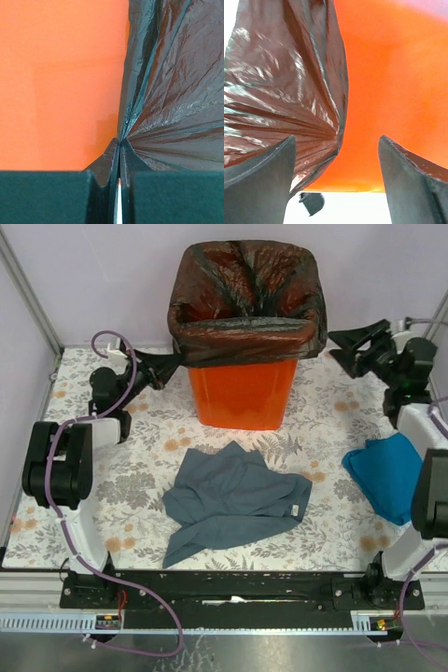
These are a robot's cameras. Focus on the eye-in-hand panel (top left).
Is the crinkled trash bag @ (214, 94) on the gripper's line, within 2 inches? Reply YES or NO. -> NO.
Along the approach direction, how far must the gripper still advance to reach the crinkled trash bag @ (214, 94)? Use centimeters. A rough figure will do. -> About 4 centimeters.
